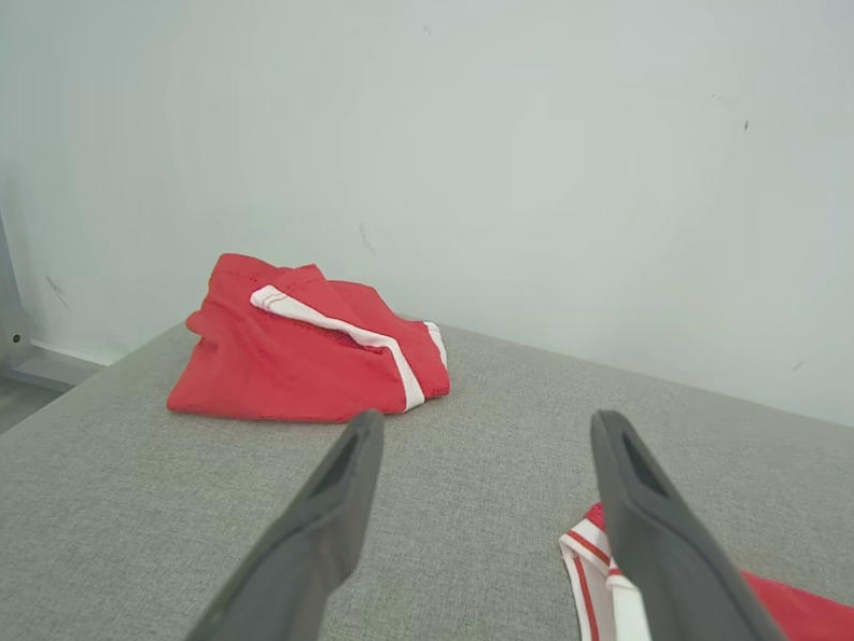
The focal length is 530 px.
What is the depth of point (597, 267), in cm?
62.9
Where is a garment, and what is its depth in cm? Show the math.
Position in the image: (306, 357)
Edge pixels: (193, 331), (446, 362)
Apparent size = √((446 − 193)² + (362 − 331)²) = 255 px
Actual size ≈ 17.0 cm
Depth = focal length × actual size ÷ apparent size = 530 × 17.0 ÷ 255 = 35.3 cm
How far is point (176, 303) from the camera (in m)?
0.724
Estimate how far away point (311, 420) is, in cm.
32.1
